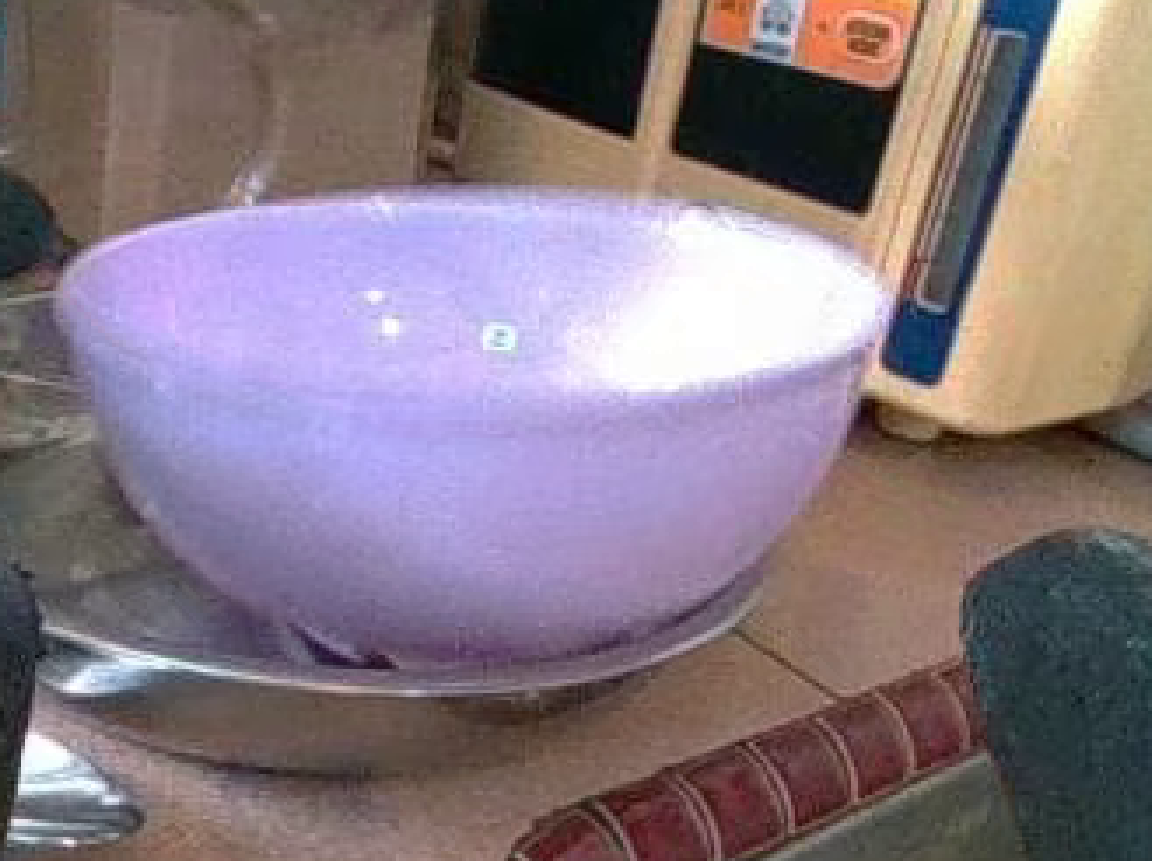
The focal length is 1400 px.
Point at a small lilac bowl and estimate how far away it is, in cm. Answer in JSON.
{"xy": [435, 425], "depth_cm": 18.8}
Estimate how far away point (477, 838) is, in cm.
21.8
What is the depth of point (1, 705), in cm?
8.9
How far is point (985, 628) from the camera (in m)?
0.098
